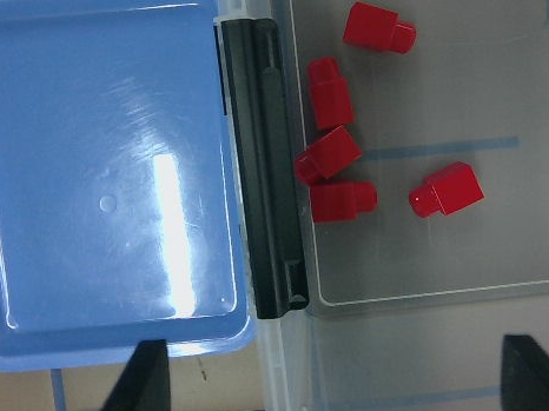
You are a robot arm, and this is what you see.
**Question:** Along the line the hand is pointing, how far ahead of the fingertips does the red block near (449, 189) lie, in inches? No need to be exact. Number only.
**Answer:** 12

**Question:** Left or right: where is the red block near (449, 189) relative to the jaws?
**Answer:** right

